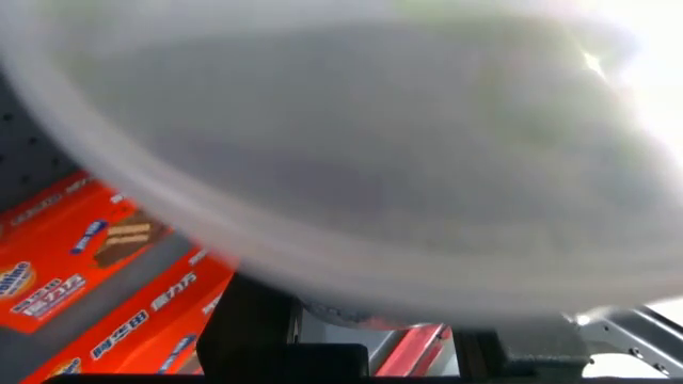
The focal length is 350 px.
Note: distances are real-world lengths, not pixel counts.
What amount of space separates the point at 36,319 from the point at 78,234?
0.10 metres

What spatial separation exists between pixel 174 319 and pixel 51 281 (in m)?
0.17

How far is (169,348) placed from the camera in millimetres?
244

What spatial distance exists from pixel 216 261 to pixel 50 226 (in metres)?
0.15

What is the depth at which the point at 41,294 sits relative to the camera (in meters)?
0.31

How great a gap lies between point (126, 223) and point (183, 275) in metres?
0.14

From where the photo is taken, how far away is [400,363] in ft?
1.05

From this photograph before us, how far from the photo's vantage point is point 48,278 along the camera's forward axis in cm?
30.9

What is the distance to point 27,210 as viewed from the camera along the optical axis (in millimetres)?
285

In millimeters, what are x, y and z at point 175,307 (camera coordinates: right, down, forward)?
(-113, 77, 237)

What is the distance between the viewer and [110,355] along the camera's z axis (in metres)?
0.22

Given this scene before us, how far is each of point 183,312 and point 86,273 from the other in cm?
17.1

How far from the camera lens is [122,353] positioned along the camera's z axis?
8.68 inches

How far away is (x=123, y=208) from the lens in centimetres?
32.6

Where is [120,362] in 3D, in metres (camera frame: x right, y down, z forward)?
(-0.139, 0.105, 0.218)

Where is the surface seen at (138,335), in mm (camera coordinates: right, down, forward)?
(-133, 91, 226)

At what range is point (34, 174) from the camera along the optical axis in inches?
11.61
